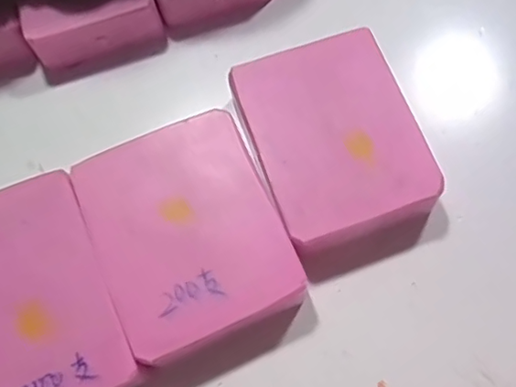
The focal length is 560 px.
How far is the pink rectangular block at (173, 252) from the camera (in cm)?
18.0
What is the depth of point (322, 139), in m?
0.181
